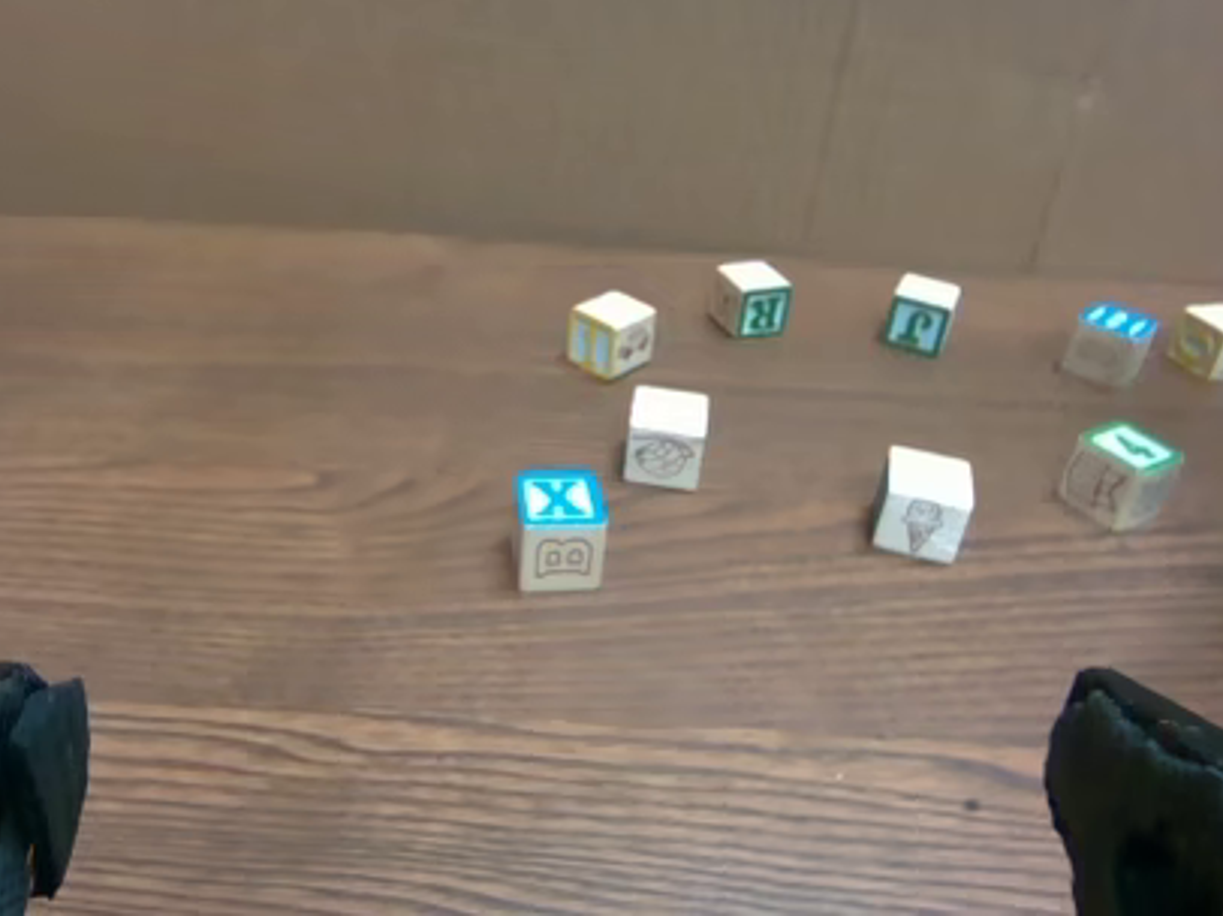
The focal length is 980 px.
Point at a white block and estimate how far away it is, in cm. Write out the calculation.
Location: (667, 414)
Endpoints: (659, 486), (673, 390)
Span in pixels = sqrt((673 - 659)^2 + (486 - 390)^2) = 97 px
True span ≈ 3.9 cm
Depth = focal length * true span / span in pixels = 980 * 3.9 / 97 = 39.4 cm
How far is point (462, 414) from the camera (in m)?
0.444
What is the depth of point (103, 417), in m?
0.426
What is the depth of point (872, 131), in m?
0.583
